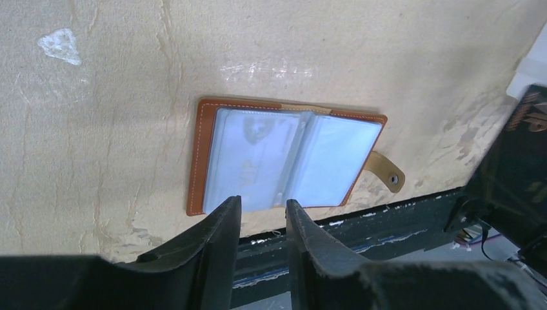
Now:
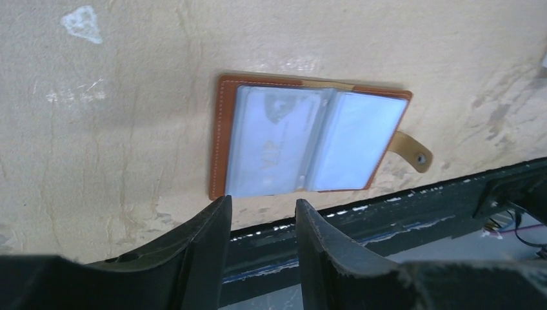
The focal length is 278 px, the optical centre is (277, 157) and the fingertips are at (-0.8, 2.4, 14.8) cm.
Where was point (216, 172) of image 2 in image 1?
[194, 189]
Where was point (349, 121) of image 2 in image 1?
[327, 143]
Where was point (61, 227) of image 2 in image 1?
[31, 242]
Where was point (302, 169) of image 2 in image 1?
[280, 187]
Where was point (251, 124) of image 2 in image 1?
[230, 145]
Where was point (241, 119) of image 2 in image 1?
[220, 140]
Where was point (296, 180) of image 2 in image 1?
[274, 197]
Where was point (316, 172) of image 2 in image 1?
[293, 190]
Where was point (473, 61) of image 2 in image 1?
[445, 88]
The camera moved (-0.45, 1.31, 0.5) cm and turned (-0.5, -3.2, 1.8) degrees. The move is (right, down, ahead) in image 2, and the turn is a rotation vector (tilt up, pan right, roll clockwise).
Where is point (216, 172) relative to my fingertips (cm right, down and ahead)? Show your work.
Match in image 1: (194, 189)
Lens distortion: small
Without the rotation = (194, 189) rotated by (0.5, 3.2, -1.8) degrees = (212, 188)
Disparity in y = 188 - 172 = 16 px
Pixels from centre = 188 - 157 = 31 px
Depth = (focal length * move down - pixels from centre * move ahead) / disparity = (278 * 1.31 - 31 * 0.5) / 16 = (364.18 - 15.5) / 16 = 348.68 / 16 = 21.8 cm
Right of the camera = (x - centre x) * depth / focal length = (216 - 277) * 21.8 / 278 = -4.8 cm
Down from the camera = (y - centre y) * depth / focal length = (172 - 157) * 21.8 / 278 = 1.2 cm
Offset = (right, down, depth) - fingertips = (-4.8, 1.2, 21.8) - (-0.8, 2.4, 14.8) = (-4.0, -1.2, 7.0) cm
Between the fingers? no
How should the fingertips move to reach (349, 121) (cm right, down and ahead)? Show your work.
Match in image 1: (327, 143)
Lens distortion: small
Without the rotation = (327, 143) rotated by (0.5, 3.2, -1.8) degrees = (343, 139)
Disparity in y = 139 - 121 = 18 px
Pixels from centre = 139 - 157 = -18 px
Depth = (focal length * move down - pixels from centre * move ahead) / disparity = (278 * 1.31 - (-18) * 0.5) / 18 = (364.18 - (-9)) / 18 = 373.18 / 18 = 20.7 cm
Right of the camera = (x - centre x) * depth / focal length = (349 - 277) * 20.7 / 278 = 5.4 cm
Down from the camera = (y - centre y) * depth / focal length = (121 - 157) * 20.7 / 278 = -2.7 cm
Offset = (right, down, depth) - fingertips = (5.4, -2.7, 20.7) - (-0.8, 2.4, 14.8) = (6.2, -5.1, 5.9) cm
Between the fingers? no
